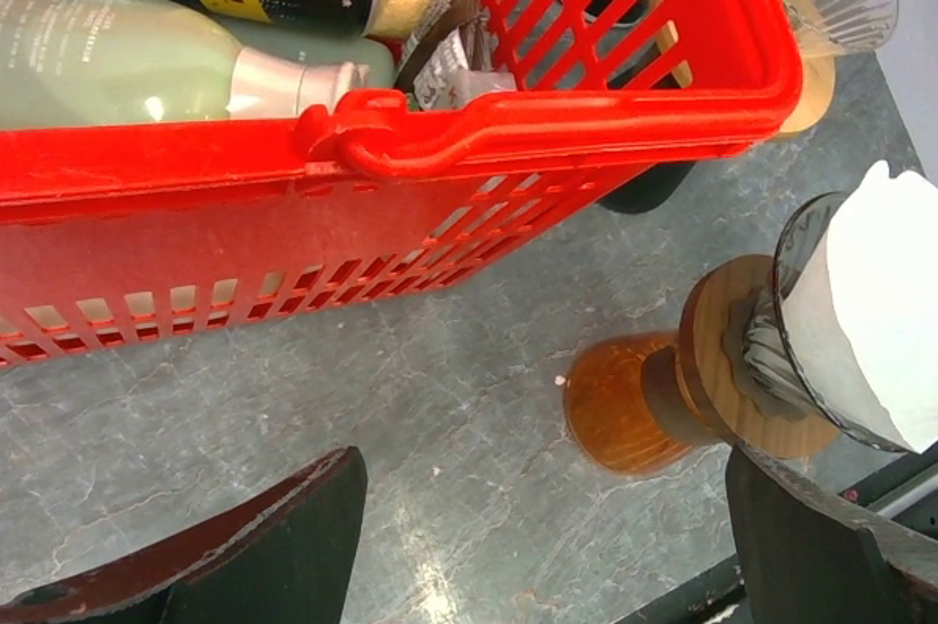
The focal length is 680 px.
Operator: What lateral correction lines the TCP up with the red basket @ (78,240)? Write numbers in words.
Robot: left thirteen centimetres
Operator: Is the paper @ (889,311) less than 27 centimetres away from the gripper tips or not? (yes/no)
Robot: yes
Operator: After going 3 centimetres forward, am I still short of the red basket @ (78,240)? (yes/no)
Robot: yes
